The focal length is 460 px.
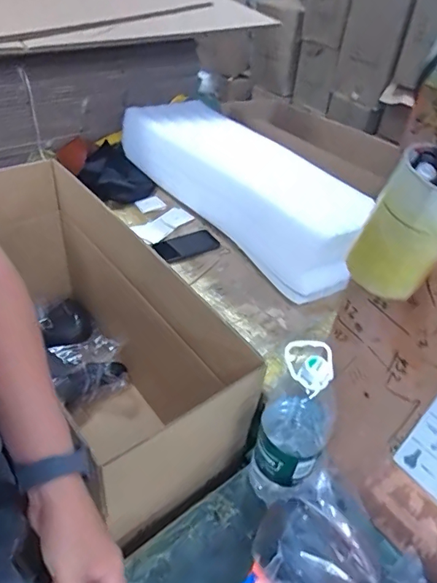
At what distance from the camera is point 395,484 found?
685mm

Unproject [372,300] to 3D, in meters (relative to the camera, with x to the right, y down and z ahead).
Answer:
(0.200, 0.012, 0.590)

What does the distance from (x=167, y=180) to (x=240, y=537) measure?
0.879 meters

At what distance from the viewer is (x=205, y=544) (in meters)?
0.729

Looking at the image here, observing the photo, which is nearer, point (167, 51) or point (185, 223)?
point (185, 223)

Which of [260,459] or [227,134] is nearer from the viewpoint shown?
[260,459]

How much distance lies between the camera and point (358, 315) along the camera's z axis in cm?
61.9

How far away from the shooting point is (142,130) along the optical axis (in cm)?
126.0

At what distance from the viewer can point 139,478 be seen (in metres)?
0.827

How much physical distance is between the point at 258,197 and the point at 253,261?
0.147 meters

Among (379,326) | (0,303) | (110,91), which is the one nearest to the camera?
(0,303)

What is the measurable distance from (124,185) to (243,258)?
1.424ft

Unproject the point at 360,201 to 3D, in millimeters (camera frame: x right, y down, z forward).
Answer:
(346, -219, 1109)

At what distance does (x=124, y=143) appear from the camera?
1360 mm

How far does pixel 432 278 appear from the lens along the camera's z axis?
0.520 meters

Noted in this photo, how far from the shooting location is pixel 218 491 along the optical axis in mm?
785

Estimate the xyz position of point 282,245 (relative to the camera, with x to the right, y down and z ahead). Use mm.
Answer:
(140, -101, 1002)

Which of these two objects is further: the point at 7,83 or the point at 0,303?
the point at 7,83

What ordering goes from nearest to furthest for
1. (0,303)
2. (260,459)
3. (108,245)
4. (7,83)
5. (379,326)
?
(0,303) < (379,326) < (260,459) < (108,245) < (7,83)

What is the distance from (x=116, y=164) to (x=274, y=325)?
717 millimetres

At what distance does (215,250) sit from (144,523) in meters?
0.632

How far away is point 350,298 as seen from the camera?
0.620m

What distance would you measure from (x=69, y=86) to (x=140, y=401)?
90.6cm
